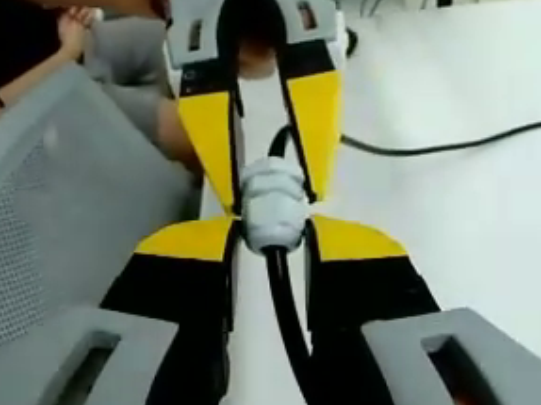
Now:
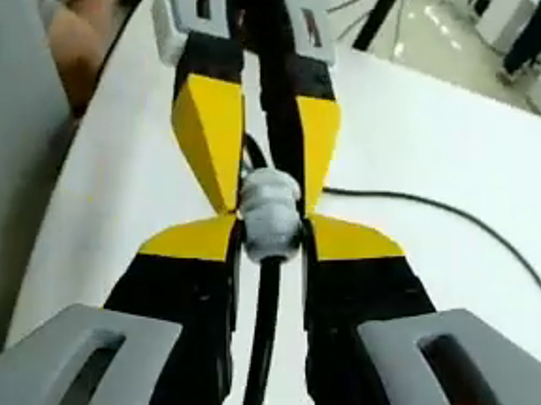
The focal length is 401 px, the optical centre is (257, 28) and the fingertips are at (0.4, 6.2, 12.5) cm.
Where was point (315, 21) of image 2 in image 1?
[311, 7]
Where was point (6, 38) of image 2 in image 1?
[102, 148]
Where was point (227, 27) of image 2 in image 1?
[216, 48]
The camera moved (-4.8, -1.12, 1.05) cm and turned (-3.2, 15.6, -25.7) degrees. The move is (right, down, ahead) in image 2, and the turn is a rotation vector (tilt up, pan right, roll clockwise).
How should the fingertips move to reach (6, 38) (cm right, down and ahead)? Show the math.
In image 1: (102, 148)
Lens distortion: too large to triangulate
Depth ≈ 24.3 cm
Right of the camera ≈ -17.7 cm
Down from the camera ≈ 0.7 cm
From the fingertips = (right, down, depth) - fingertips = (-17.7, 0.7, 24.3) - (0.4, 6.2, 12.5) = (-18.1, -5.5, 11.8) cm
Between the fingers? no
